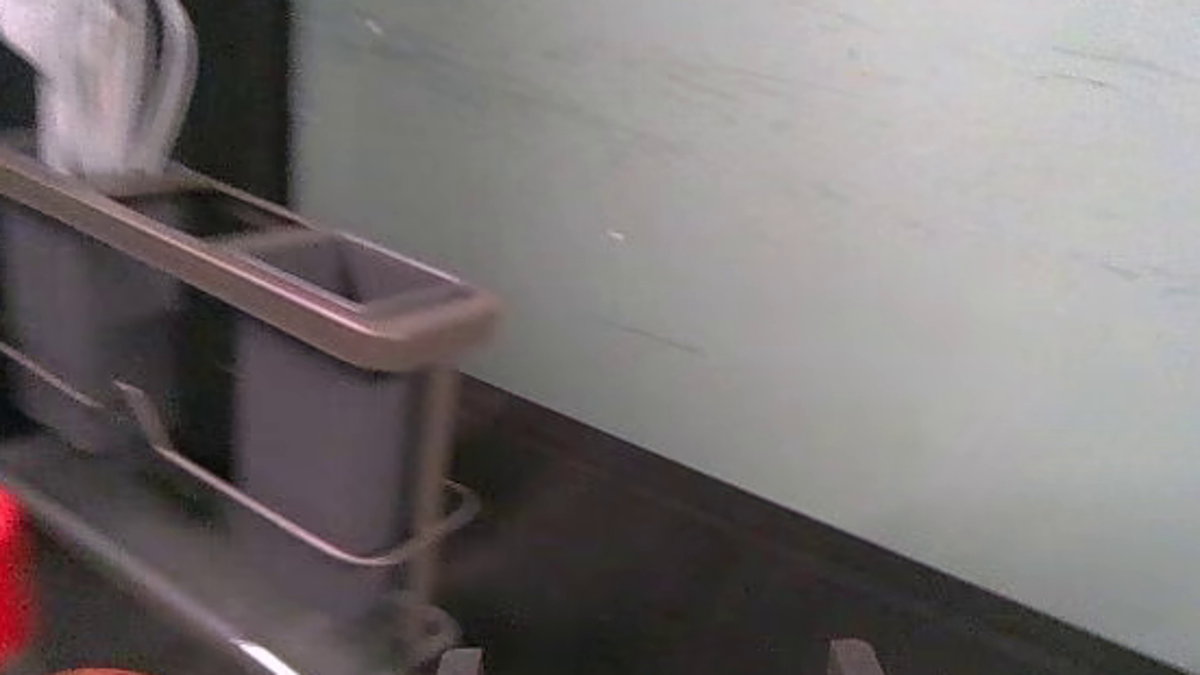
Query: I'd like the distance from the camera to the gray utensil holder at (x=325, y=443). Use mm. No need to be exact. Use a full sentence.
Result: The gray utensil holder at (x=325, y=443) lies at roughly 277 mm from the camera.
